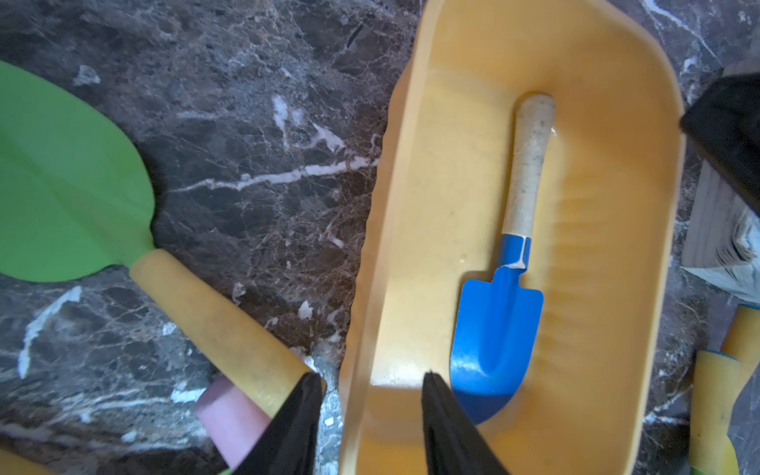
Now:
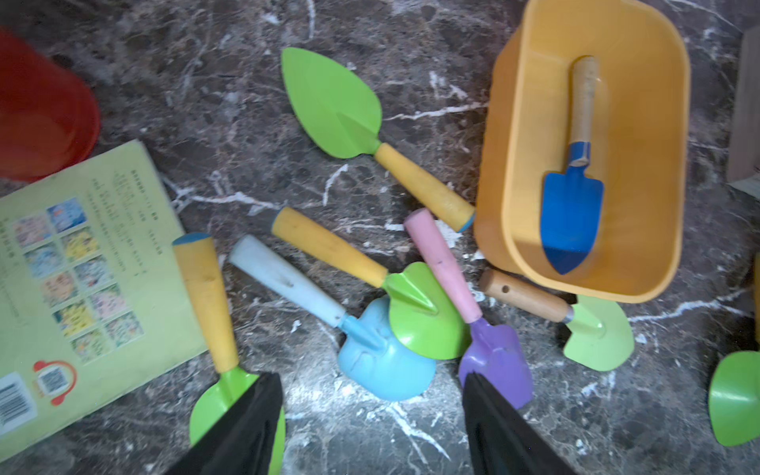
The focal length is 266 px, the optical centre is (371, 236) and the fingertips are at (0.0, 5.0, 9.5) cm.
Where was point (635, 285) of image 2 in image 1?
out of view
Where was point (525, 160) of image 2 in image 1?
[433, 256]
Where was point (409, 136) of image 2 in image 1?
[227, 222]
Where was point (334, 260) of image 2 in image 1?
out of view
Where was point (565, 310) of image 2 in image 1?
out of view
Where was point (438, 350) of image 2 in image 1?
out of view
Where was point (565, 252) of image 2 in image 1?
[482, 397]
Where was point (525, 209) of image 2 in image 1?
[428, 332]
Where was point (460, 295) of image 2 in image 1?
out of view
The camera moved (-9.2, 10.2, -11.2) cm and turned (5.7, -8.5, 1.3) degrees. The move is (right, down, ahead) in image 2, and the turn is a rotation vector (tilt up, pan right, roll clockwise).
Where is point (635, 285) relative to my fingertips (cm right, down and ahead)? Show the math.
Match in image 1: out of view, so can't triangulate
Depth by eye ~ 22.4 cm
Right of the camera ~ 22.4 cm
Down from the camera ~ 3.9 cm
Offset = (right, down, depth) - fingertips = (22.4, 3.9, 22.4) - (0.0, 5.0, 9.5) = (22.4, -1.1, 12.9) cm
Between the fingers? no
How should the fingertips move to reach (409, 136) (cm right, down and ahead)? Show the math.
Match in image 1: (227, 222)
Lens distortion: small
Corrected for the turn = (227, 222) rotated by (-5.7, 8.5, -1.3) degrees = (275, 251)
Shift in x = 275 - 409 = -134 px
Pixels from centre = 275 - 371 = -96 px
Depth = (focal length * move right - pixels from centre * move ahead) / shift = (266 * (-9.2) - (-96) * (-11.2)) / (-134) = (-2447.2 - 1075.2) / (-134) = -3522.4 / (-134) = 26.3 cm
Right of the camera ~ 3.9 cm
Down from the camera ~ -9.3 cm
Offset = (right, down, depth) - fingertips = (3.9, -9.3, 26.3) - (0.0, 5.0, 9.5) = (3.9, -14.3, 16.8) cm
Between the fingers? no
